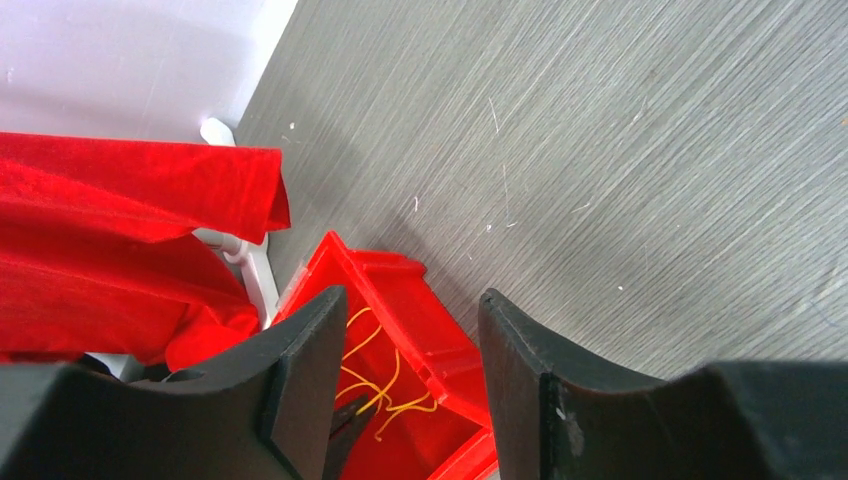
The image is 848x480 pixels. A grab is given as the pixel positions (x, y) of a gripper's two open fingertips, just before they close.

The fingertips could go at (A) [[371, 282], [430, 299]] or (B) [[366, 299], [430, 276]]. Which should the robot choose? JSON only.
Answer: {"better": "B", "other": "slips"}

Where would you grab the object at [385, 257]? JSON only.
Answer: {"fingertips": [[372, 316], [453, 295]]}

